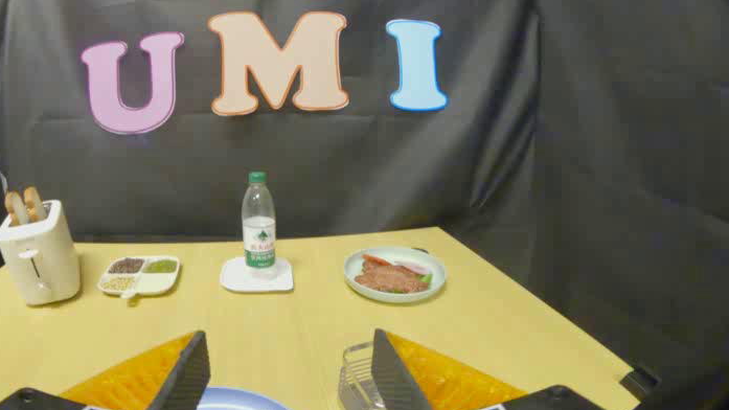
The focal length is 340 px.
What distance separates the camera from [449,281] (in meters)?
0.67

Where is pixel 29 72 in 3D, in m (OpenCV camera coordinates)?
(-0.938, -0.459, 0.552)

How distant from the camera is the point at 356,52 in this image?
81.8 centimetres

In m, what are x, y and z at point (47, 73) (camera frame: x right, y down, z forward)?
(-0.863, -0.440, 0.579)

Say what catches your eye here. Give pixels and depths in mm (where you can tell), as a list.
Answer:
- white coaster (244, 281): 622 mm
- toaster (40, 263): 389 mm
- water bottle (258, 223)

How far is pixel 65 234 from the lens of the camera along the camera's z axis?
479 mm

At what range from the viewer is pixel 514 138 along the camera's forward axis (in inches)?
39.41

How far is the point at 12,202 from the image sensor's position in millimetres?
420

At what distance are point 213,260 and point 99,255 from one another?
32.6 centimetres

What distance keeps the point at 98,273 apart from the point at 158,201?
28.4 cm

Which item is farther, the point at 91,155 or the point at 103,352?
the point at 91,155

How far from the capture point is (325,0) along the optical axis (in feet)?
2.47

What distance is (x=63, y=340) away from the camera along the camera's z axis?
0.34 metres

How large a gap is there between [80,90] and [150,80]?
22.2 cm

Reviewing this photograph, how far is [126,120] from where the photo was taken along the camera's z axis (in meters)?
0.70

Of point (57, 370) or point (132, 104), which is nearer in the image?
point (57, 370)

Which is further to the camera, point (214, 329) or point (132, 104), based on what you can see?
point (132, 104)

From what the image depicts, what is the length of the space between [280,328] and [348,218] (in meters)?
0.49
